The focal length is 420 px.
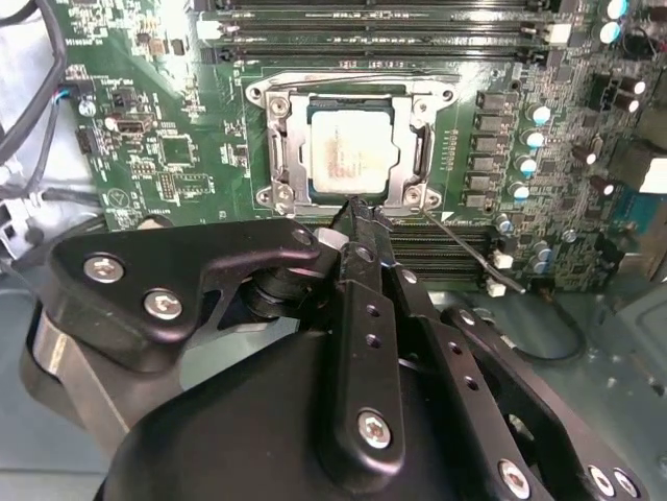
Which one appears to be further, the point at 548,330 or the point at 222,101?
the point at 548,330

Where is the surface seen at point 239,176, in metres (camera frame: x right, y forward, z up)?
(-0.051, 0.227, 0.039)

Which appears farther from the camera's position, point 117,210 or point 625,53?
point 117,210

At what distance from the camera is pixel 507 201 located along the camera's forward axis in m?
0.229

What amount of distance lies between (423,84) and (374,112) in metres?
0.027

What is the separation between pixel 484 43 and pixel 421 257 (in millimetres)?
117

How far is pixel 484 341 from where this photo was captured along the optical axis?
4.23 inches

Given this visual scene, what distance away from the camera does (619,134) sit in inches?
8.16

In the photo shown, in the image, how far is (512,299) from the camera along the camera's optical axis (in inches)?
10.14

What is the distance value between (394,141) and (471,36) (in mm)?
57

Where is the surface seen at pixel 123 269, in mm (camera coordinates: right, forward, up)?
(-36, 72, -4)

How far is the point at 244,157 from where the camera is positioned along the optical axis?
8.69 inches

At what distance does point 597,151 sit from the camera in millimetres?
209

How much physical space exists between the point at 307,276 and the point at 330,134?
0.378 feet

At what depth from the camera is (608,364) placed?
0.680 feet

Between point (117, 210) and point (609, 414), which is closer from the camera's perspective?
point (609, 414)

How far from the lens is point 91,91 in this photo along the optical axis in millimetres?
205
